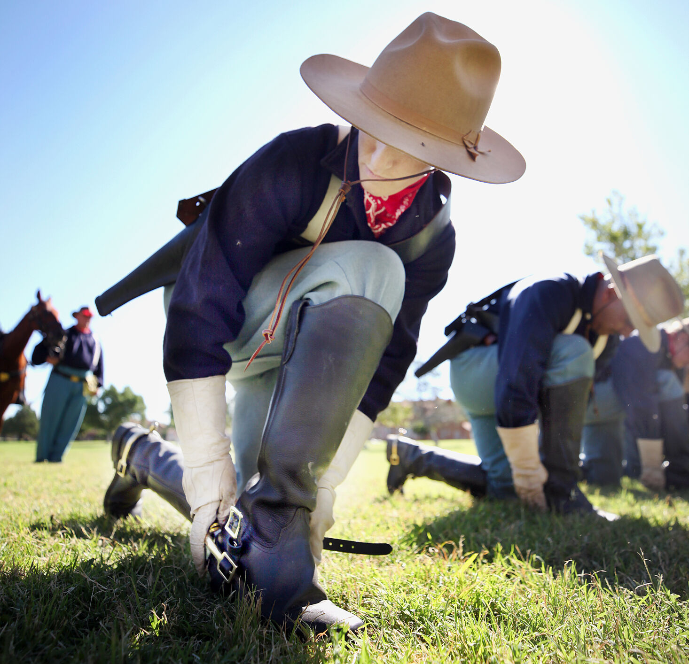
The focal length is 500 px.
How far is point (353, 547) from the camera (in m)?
1.294
